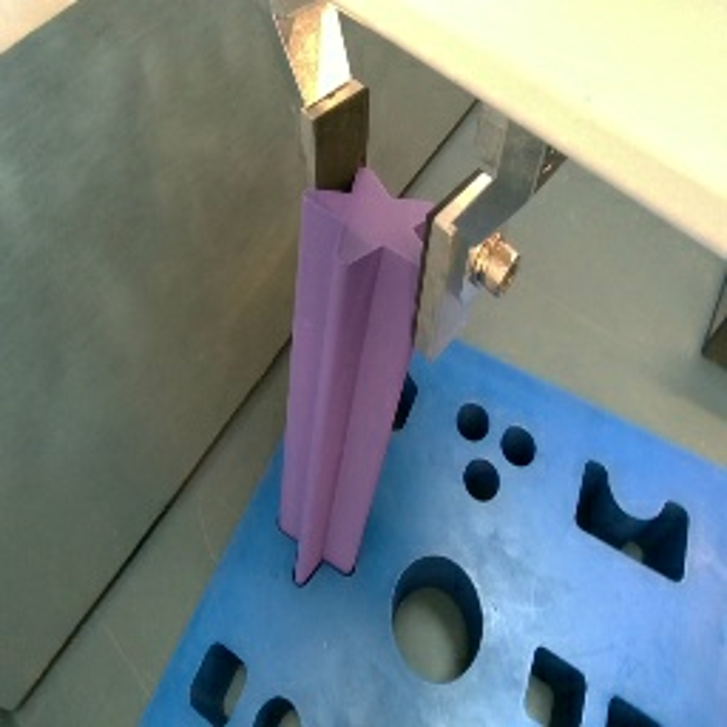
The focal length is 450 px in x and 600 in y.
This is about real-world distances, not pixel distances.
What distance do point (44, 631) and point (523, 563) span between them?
0.269m

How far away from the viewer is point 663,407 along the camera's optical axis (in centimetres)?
30.2

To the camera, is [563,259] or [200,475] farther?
[563,259]

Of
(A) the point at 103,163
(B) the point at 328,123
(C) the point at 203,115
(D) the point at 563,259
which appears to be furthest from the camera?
(D) the point at 563,259

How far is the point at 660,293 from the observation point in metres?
0.343

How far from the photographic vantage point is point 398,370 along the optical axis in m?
0.155

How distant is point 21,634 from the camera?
0.249 m

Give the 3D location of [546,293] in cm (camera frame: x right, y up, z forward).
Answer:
(15.2, 4.3, 35.1)

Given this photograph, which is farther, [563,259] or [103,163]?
[563,259]

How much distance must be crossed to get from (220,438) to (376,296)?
0.690 ft

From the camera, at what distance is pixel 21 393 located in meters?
0.247

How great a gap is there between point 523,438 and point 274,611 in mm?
152

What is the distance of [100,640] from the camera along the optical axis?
26.5 centimetres

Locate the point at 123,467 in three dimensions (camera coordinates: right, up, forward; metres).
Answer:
(-0.145, -0.047, 0.277)

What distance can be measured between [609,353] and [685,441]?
64 millimetres

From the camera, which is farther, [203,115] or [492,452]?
[203,115]

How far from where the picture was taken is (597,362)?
321 mm

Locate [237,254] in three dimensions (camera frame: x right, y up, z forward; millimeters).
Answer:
(-84, 60, 316)

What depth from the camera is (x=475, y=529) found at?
22.7 cm

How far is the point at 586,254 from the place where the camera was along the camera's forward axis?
1.196 ft

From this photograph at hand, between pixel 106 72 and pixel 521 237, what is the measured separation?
318 millimetres

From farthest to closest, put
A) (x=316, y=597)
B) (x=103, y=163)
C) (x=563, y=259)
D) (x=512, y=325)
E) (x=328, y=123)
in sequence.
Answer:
1. (x=563, y=259)
2. (x=512, y=325)
3. (x=103, y=163)
4. (x=316, y=597)
5. (x=328, y=123)

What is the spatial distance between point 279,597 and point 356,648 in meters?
0.042
